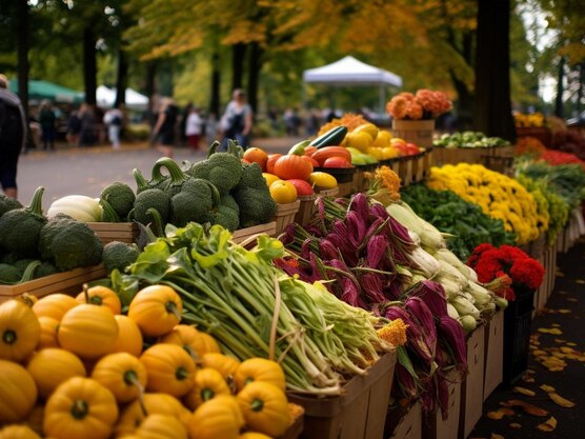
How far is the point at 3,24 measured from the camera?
1148 inches

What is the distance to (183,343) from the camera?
2.45 m

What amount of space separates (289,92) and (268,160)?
39.5 meters

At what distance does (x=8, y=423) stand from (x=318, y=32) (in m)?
13.2

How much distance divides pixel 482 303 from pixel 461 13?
14961 millimetres

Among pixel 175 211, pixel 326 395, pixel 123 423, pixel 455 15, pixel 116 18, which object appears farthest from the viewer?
pixel 116 18

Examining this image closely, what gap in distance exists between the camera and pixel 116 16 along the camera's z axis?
29.6 m

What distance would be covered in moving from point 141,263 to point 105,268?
1.31 ft

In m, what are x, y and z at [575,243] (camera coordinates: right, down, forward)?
(4.62, 0.40, 11.55)

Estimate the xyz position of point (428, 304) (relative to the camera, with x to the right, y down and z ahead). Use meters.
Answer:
(0.80, 0.50, 4.12)

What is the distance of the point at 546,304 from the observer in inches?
301

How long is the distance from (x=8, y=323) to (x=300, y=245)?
2321 millimetres

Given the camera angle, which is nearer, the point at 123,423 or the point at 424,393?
the point at 123,423

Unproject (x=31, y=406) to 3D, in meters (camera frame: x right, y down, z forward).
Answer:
(-0.75, 0.54, 2.01)

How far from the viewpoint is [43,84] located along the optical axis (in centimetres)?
4388

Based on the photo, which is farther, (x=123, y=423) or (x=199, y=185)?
(x=199, y=185)

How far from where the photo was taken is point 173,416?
208 centimetres

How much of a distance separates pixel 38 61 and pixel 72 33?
5.85 m

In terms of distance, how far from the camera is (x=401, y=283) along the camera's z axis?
14.0ft

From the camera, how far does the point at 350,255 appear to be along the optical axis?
4221mm

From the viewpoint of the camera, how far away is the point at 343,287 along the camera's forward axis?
3.79 metres

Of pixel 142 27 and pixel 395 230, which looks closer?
pixel 395 230

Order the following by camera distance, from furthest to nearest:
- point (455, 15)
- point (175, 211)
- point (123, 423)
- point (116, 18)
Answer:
point (116, 18) → point (455, 15) → point (175, 211) → point (123, 423)
